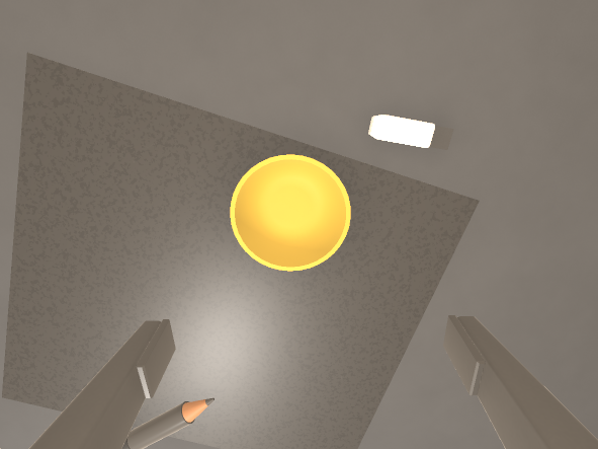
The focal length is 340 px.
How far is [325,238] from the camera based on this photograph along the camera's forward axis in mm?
239

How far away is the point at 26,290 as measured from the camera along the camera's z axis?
0.265m

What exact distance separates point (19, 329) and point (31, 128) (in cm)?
16.6

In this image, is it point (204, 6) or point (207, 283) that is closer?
point (204, 6)

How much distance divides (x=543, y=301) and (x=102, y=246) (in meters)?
0.351

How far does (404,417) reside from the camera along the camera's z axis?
1.012ft

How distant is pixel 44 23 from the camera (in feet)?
0.691

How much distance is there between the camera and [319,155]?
236 mm

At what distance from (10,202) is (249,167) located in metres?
0.178

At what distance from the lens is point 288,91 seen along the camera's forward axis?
0.224 metres

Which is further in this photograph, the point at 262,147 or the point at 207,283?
the point at 207,283

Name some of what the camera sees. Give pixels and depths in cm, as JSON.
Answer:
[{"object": "marker", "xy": [164, 425], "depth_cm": 28.6}, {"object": "bowl", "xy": [290, 212], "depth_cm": 24.4}, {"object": "plug", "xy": [410, 132], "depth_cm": 22.3}]

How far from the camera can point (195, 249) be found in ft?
0.841

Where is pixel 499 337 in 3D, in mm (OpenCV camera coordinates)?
(168, 94, 284)

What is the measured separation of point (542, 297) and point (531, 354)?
2.14 inches

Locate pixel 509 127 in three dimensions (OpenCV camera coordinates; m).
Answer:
(0.145, -0.067, 0.233)

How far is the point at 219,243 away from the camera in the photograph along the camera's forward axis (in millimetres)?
255
